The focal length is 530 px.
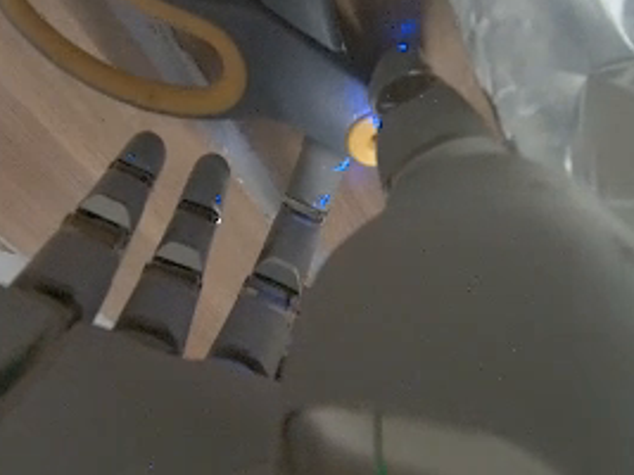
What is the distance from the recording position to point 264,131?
189 mm

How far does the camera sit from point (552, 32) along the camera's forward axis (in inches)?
4.01

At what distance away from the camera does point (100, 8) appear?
0.166m

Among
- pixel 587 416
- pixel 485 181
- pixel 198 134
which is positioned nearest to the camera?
pixel 587 416

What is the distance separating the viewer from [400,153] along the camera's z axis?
0.093m

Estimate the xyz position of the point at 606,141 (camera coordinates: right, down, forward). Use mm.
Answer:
(61, -19, 117)

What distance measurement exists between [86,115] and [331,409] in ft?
0.665

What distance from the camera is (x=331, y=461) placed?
5.3 centimetres

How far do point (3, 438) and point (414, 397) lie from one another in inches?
1.71

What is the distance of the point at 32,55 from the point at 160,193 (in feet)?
0.256

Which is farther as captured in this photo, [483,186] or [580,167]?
[580,167]

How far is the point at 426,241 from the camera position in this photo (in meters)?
0.063

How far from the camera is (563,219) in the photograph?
0.063 m

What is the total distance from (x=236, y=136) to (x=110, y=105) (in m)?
0.056

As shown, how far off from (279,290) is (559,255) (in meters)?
0.092

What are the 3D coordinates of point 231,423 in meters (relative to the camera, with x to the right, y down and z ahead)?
(-0.010, 0.021, 0.062)

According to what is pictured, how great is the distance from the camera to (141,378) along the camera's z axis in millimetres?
65

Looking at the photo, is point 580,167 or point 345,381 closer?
point 345,381

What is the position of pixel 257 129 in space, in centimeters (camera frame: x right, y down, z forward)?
(-2.2, -3.6, 19.0)

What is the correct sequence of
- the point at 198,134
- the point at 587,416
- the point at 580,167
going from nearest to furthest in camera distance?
the point at 587,416, the point at 580,167, the point at 198,134

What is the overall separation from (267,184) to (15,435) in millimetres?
166

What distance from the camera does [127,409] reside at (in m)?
0.061

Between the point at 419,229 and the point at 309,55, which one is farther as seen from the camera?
the point at 309,55
